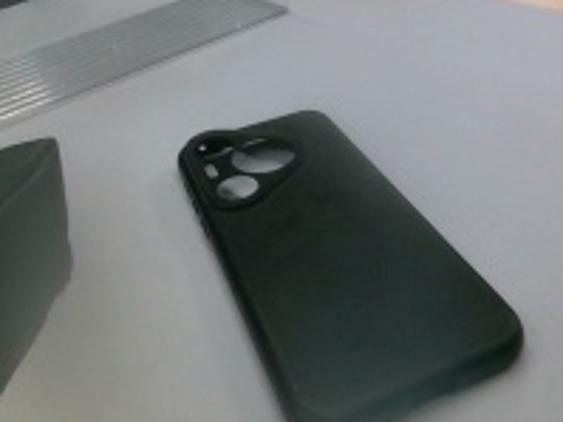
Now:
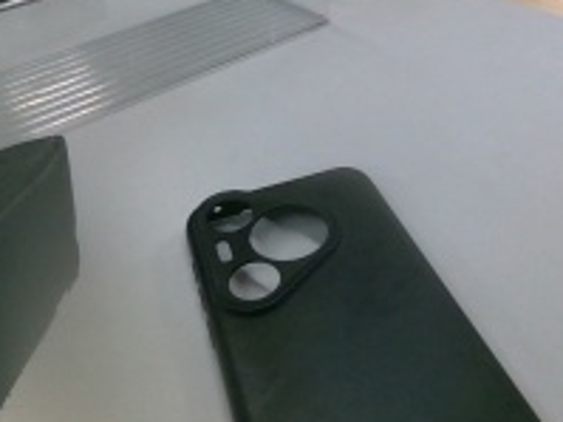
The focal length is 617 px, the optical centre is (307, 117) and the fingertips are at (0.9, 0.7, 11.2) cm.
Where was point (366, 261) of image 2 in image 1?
[329, 170]
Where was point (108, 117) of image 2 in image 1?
[100, 94]
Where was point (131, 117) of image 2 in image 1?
[121, 92]
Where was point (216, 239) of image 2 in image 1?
[204, 163]
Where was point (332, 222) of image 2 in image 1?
[299, 149]
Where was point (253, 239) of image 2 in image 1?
[234, 161]
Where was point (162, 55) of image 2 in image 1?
[145, 40]
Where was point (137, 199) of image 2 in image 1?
[133, 148]
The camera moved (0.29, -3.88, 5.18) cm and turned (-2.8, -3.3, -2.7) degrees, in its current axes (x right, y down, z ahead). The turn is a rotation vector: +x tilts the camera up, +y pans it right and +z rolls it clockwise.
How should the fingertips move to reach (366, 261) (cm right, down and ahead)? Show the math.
Same point in image 1: (329, 170)
Lens distortion: small
Without the rotation = (329, 170) rotated by (2.8, 3.3, 2.7) degrees = (363, 142)
Shift in y = 142 - 261 = -119 px
Pixels from centre = 142 - 117 = 25 px
Depth = (focal length * move down - pixels from centre * move ahead) / shift = (617 * (-3.88) - 25 * 5.18) / (-119) = (-2393.96 - 129.5) / (-119) = -2523.46 / (-119) = 21.2 cm
Right of the camera = (x - centre x) * depth / focal length = (366 - 307) * 21.2 / 617 = 2.0 cm
Down from the camera = (y - centre y) * depth / focal length = (261 - 117) * 21.2 / 617 = 4.9 cm
Offset = (right, down, depth) - fingertips = (2.0, 4.9, 21.2) - (0.9, 0.7, 11.2) = (1.1, 4.2, 10.0) cm
Between the fingers? no
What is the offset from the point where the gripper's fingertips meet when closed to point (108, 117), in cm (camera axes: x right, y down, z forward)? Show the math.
Same point in image 1: (100, 94)
Lens distortion: small
Without the rotation = (100, 94) rotated by (2.8, 3.3, 2.7) degrees = (140, 56)
Shift in y = 56 - 117 = -61 px
Pixels from centre = 56 - 117 = -61 px
Depth = (focal length * move down - pixels from centre * move ahead) / shift = (617 * (-3.88) - (-61) * 5.18) / (-61) = (-2393.96 - (-315.98)) / (-61) = -2077.98 / (-61) = 34.1 cm
Right of the camera = (x - centre x) * depth / focal length = (108 - 307) * 34.1 / 617 = -11.0 cm
Down from the camera = (y - centre y) * depth / focal length = (117 - 117) * 34.1 / 617 = 0.0 cm
Offset = (right, down, depth) - fingertips = (-11.0, 0.0, 34.1) - (0.9, 0.7, 11.2) = (-11.9, -0.7, 22.9) cm
Between the fingers? no
